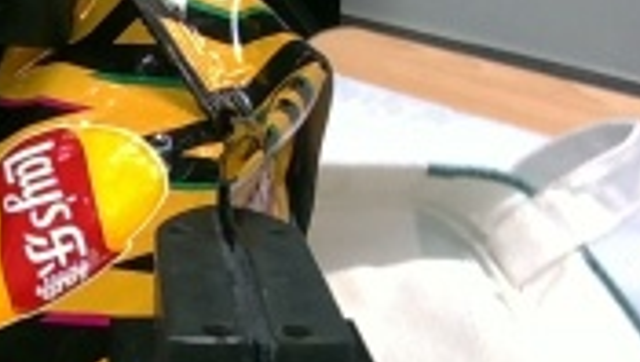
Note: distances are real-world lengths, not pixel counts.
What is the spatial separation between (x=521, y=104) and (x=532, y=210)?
287mm

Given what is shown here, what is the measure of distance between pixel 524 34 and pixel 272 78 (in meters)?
1.53

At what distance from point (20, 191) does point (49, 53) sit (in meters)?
0.05

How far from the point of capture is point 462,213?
27.1 cm

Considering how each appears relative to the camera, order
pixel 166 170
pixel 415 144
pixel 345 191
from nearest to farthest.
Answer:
pixel 166 170 → pixel 345 191 → pixel 415 144

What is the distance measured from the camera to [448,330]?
23.9cm

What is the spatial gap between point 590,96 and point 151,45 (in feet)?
1.36

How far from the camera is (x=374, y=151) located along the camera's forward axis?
18.78 inches

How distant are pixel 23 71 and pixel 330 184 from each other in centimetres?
11.7

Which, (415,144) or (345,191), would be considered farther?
(415,144)

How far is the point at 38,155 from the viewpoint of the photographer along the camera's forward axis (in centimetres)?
16.7

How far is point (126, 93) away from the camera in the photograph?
17.7 cm

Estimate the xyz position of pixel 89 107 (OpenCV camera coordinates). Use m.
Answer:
(-0.052, -0.017, 0.176)

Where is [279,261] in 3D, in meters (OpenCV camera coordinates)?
(-0.005, 0.010, 0.098)

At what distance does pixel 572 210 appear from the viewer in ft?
0.88

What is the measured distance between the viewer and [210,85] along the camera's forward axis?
0.17 meters

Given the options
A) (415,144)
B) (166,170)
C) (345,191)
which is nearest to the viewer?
(166,170)

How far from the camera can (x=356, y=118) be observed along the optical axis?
0.51 m

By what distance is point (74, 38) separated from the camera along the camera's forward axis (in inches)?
7.61

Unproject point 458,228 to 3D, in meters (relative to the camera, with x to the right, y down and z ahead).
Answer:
(0.043, 0.016, 0.270)

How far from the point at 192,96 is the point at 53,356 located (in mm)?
65

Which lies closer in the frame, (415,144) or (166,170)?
(166,170)
